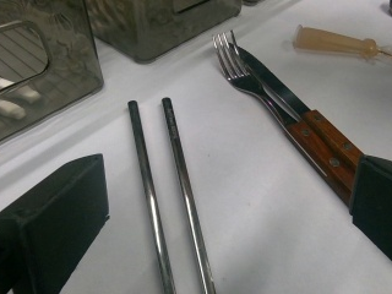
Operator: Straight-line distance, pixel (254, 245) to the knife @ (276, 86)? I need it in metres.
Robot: 0.129m
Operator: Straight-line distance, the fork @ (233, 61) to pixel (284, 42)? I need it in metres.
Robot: 0.076m
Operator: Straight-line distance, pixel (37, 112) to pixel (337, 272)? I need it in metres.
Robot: 0.194m
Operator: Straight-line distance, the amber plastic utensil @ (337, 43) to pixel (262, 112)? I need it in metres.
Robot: 0.127m
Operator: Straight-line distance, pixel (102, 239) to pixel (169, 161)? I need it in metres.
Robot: 0.057m
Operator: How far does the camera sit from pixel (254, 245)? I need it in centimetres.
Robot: 13.3cm
